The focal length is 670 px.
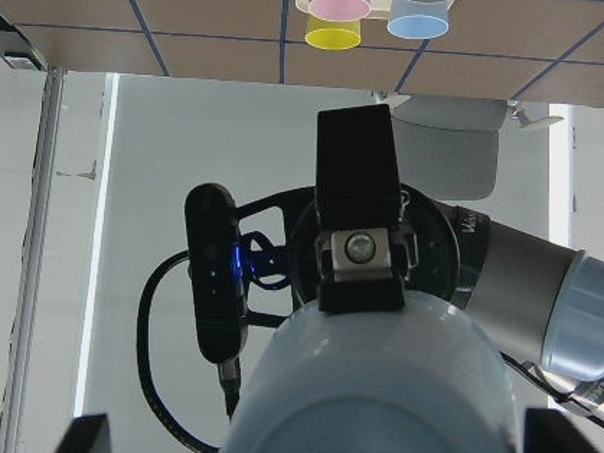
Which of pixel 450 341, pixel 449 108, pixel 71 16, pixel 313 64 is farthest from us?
pixel 449 108

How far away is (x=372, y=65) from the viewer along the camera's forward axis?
4.062 feet

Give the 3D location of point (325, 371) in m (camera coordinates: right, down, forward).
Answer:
(0.005, 0.029, 0.139)

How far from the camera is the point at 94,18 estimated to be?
3.545ft

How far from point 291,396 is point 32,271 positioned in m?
1.234

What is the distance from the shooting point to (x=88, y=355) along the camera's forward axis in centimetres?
237.6

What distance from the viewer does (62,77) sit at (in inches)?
52.24

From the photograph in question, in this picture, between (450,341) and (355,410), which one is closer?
(355,410)

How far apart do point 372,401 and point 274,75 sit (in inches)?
48.84

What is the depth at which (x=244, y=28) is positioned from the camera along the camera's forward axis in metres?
1.092

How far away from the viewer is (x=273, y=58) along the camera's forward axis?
1224 millimetres

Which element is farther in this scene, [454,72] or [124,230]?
[124,230]

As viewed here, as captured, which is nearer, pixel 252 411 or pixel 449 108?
pixel 252 411

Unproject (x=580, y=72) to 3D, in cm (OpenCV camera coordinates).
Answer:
(49.8, -27.6, 121.8)

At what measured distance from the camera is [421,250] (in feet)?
0.965

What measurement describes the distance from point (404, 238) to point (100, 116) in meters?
2.386

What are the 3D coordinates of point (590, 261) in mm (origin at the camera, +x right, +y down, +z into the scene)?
(177, 21, 427)

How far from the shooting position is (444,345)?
154 mm

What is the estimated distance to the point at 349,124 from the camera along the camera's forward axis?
241 mm

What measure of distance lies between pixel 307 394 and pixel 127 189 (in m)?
2.382

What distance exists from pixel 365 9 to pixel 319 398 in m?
0.737

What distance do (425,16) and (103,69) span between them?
773 millimetres

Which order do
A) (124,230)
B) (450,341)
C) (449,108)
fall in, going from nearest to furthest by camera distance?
(450,341), (449,108), (124,230)
